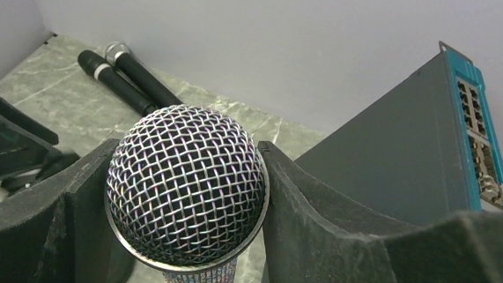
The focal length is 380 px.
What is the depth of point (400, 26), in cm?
46.2
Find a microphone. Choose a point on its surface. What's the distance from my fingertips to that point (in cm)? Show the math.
Where the fingertips would meet: at (189, 148), depth ≈ 14.9 cm
Microphone: at (188, 181), depth ≈ 10.3 cm
Forward = object depth - fingertip depth = 10.3 - 14.9 = -4.6 cm
Right of the fingertips ≈ 0.1 cm
Down from the fingertips ≈ 0.3 cm
Straight-line distance = √(forward² + right² + down²) = √((-4.6)² + 0.1² + 0.3²) = 4.6 cm
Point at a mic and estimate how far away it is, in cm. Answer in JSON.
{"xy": [121, 58], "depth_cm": 73.6}
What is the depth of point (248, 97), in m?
0.69
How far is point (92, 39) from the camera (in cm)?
82.5
